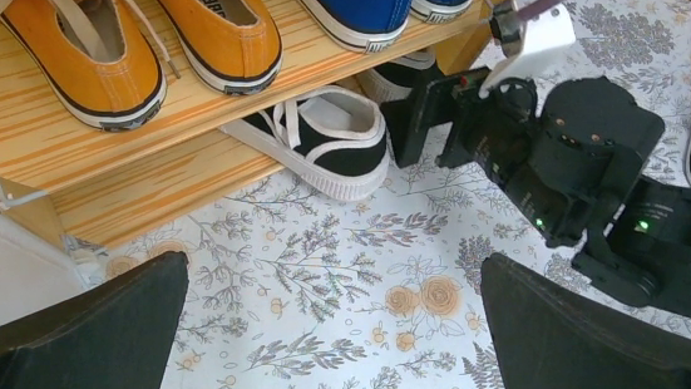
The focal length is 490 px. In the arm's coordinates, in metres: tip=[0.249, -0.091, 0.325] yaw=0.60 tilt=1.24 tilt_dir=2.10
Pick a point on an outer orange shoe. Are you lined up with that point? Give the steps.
Outer orange shoe: at (225, 28)
Going straight down, the gripper lands at: (270, 342)
Offset right in the picture: about -0.048 m
Offset up in the picture: about 0.160 m
Picture right, in the arm's axes = (cos(yaw), sin(yaw)) = (cos(0.60), sin(0.60)) = (0.825, 0.565)
Picture up, in the arm's axes = (-sin(yaw), cos(yaw)) = (-0.565, 0.825)
Move = offset right * picture right + offset up * picture up = -0.048 * (0.825, 0.565) + 0.160 * (-0.565, 0.825) = (-0.130, 0.105) m
Goal = tip + move = (0.249, -0.091) + (-0.130, 0.105) = (0.119, 0.014) m
Length of the move = sqrt((-0.130)^2 + 0.105^2) = 0.167 m
Lined up (within 0.02 m)? 0.167 >= 0.02, so no
